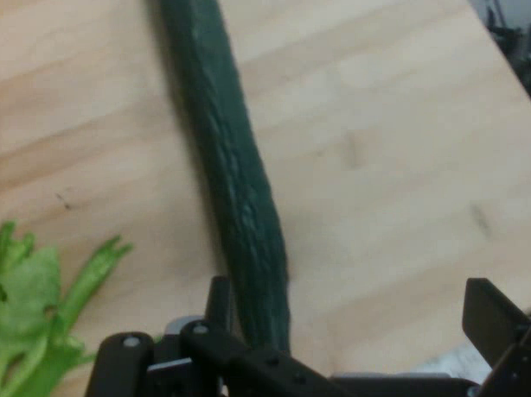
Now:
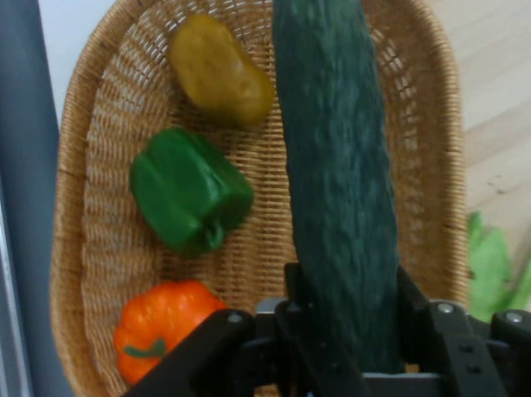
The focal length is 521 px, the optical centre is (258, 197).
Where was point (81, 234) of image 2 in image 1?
out of view
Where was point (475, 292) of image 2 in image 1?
[2, 317]
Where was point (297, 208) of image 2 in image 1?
moved
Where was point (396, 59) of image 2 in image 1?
out of view
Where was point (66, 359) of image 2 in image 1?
out of view
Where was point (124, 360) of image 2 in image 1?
out of view
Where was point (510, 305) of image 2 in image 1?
[45, 334]
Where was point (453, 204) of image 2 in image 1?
out of view
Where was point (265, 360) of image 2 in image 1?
moved
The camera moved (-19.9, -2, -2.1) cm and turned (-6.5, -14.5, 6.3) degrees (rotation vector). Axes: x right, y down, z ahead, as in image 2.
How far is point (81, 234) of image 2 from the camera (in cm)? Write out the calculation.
In image 1: out of view, so can't triangulate
Depth by eye ≈ 37.1 cm
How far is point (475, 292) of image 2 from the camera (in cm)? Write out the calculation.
In image 1: (2, 317)
Lens distortion: small
With the camera's turn undone = (2, 317) rotated by (6.5, 14.5, -6.3) degrees = (163, 267)
Shift in x = 163 − 475 = -312 px
Pixels from centre = 163 − 258 = -95 px
Depth = (focal length × move right − pixels from centre × move ahead) ÷ shift = (521 × (-19.9) − (-95) × (-2.1)) ÷ (-312) = (-10367.9 − 199.5) ÷ (-312) = -10567.4 ÷ (-312) = 33.9 cm
